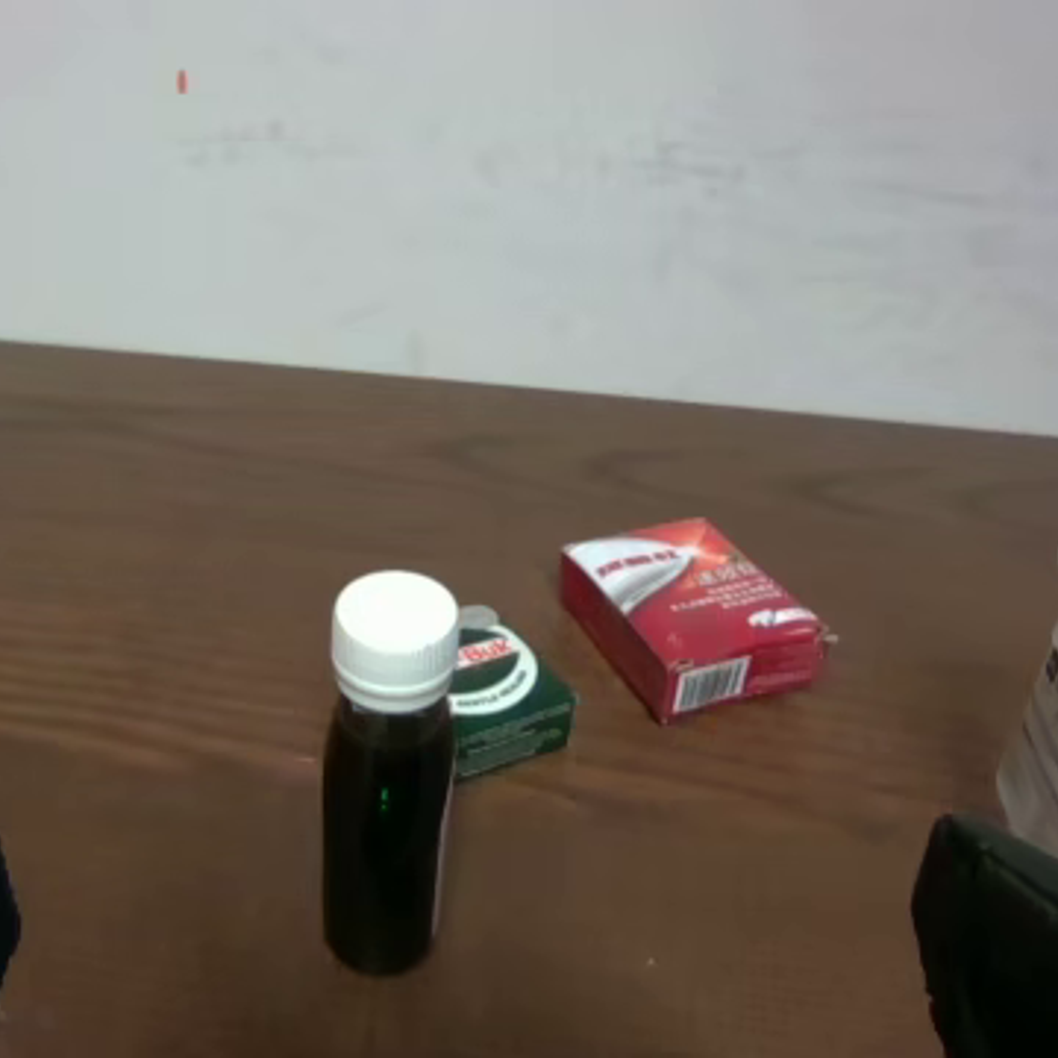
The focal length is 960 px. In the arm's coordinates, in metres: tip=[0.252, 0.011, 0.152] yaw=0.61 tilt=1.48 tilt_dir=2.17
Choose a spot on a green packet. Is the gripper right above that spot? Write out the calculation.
Green packet: pixel (509, 697)
Spot straight below the gripper: below the picture
Offset right in the picture ≈ 0.035 m
Offset up in the picture ≈ 0.183 m
Picture right, in the arm's axes = (cos(yaw), sin(yaw)) = (cos(0.61), sin(0.61)) = (0.820, 0.573)
Picture up, in the arm's axes = (-sin(yaw), cos(yaw)) = (-0.573, 0.820)
Move = offset right × picture right + offset up × picture up = 0.035 × (0.820, 0.573) + 0.183 × (-0.573, 0.820) = (-0.076, 0.170) m
Target = tip + move = (0.252, 0.011) + (-0.076, 0.170) = (0.176, 0.181) m
Length of the move = √((-0.076)² + 0.170²) = 0.186 m
Lined up (within 0.02 m)? 0.186 ≥ 0.02, so no
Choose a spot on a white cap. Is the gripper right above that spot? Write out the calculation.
White cap: pixel (395, 639)
Spot straight below the gripper: below the picture
Offset right in the picture ≈ -0.005 m
Offset up in the picture ≈ 0.104 m
Picture right, in the arm's axes = (cos(yaw), sin(yaw)) = (cos(0.61), sin(0.61)) = (0.820, 0.573)
Picture up, in the arm's axes = (-sin(yaw), cos(yaw)) = (-0.573, 0.820)
Move = offset right × picture right + offset up × picture up = -0.005 × (0.820, 0.573) + 0.104 × (-0.573, 0.820) = (-0.064, 0.082) m
Target = tip + move = (0.252, 0.011) + (-0.064, 0.082) = (0.188, 0.093) m
Length of the move = √((-0.064)² + 0.082²) = 0.104 m
Lined up (within 0.02 m)? 0.104 ≥ 0.02, so no
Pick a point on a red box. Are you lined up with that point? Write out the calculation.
Red box: pixel (686, 621)
Spot straight below the gripper: below the picture
Offset right in the picture ≈ 0.103 m
Offset up in the picture ≈ 0.224 m
Picture right, in the arm's axes = (cos(yaw), sin(yaw)) = (cos(0.61), sin(0.61)) = (0.820, 0.573)
Picture up, in the arm's axes = (-sin(yaw), cos(yaw)) = (-0.573, 0.820)
Move = offset right × picture right + offset up × picture up = 0.103 × (0.820, 0.573) + 0.224 × (-0.573, 0.820) = (-0.044, 0.243) m
Target = tip + move = (0.252, 0.011) + (-0.044, 0.243) = (0.208, 0.254) m
Length of the move = √((-0.044)² + 0.243²) = 0.247 m
Lined up (within 0.02 m)? 0.247 ≥ 0.02, so no
